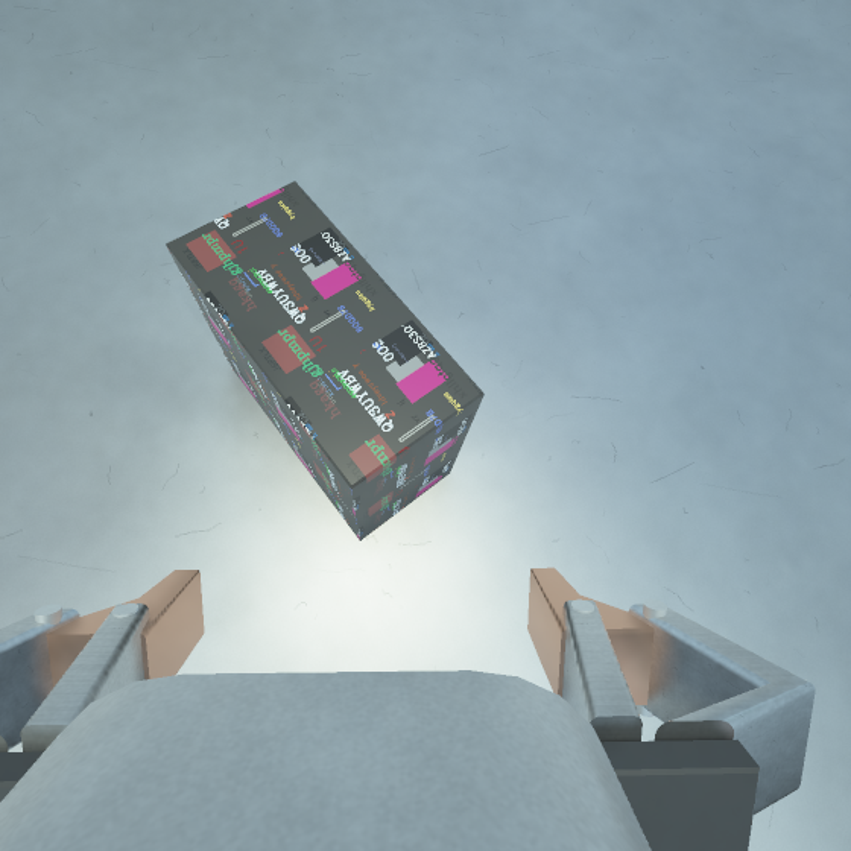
The box near (330, 354): how far in front of the fingers, along the direction the hand points (millimetres)? Leave out the unit.
=> 59
can u tell if the box near (330, 354) is left or right of gripper
=> left
How big is the gap between the gripper tips and the spot at (680, 436) (millimetres)? Leave out the unit.
=> 219
How far off are the gripper fingertips from the spot at (297, 363) (millimetres)? Leave out the unit.
=> 84
so is the spot at (84, 511) left of the tool tip or what
Yes or no?
=> yes
How far vertically does the box near (330, 354) sit from the gripper's forward line, in the gripper's own frame (millimetres)? Leave out the unit. Count down as positive.
=> -59
